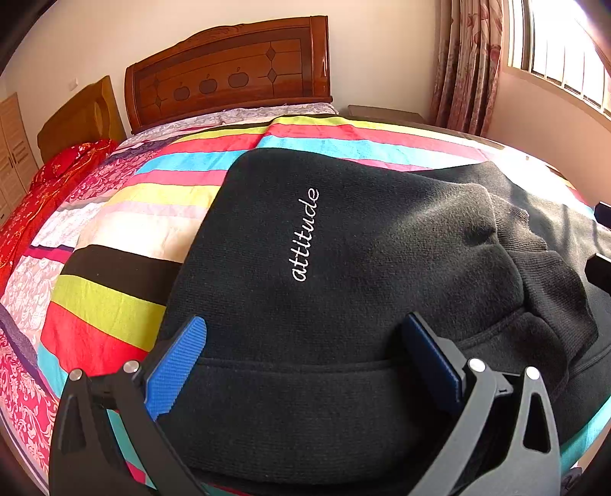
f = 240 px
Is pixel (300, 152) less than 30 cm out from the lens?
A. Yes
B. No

A

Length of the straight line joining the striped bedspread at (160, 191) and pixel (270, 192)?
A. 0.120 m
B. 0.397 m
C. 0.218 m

C

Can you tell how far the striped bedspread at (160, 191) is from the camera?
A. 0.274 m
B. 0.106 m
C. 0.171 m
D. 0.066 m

A

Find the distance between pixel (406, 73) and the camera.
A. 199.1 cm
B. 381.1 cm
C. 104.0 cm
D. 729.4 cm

C

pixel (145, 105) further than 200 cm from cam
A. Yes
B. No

B

